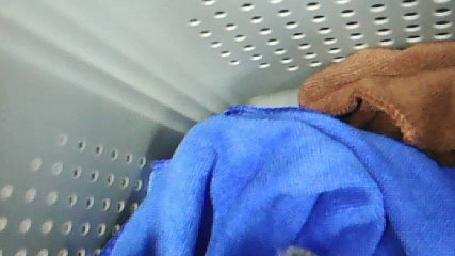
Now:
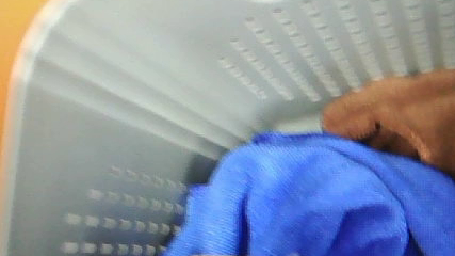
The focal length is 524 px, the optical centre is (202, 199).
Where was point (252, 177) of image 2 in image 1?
[218, 152]
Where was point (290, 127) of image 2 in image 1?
[265, 100]
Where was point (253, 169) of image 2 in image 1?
[220, 143]
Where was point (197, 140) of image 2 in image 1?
[162, 110]
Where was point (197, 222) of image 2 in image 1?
[155, 200]
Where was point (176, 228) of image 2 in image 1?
[134, 207]
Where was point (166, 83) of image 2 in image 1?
[123, 41]
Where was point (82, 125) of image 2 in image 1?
[19, 83]
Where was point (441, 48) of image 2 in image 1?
[432, 15]
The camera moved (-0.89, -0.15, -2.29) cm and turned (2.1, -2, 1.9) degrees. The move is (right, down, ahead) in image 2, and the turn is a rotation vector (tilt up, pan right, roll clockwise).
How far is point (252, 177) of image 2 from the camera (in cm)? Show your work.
In image 1: (218, 152)
Lens distortion: small
Corrected for the turn = (218, 152) rotated by (-2.1, 2, -1.9) degrees = (235, 170)
Shift in x = 235 − 252 = -17 px
Pixels from centre = 235 − 202 = 33 px
Depth = (focal length × move right − pixels from centre × move ahead) / shift = (524 × (-0.89) − 33 × (-2.29)) / (-17) = (-466.36 − (-75.57)) / (-17) = -390.79 / (-17) = 23.0 cm
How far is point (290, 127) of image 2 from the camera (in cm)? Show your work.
In image 1: (265, 100)
Lens distortion: small
Corrected for the turn = (265, 100) rotated by (-2.1, 2, -1.9) degrees = (280, 117)
Shift in x = 280 − 290 = -10 px
Pixels from centre = 280 − 202 = 78 px
Depth = (focal length × move right − pixels from centre × move ahead) / shift = (524 × (-0.89) − 78 × (-2.29)) / (-10) = (-466.36 − (-178.62)) / (-10) = -287.74 / (-10) = 28.8 cm
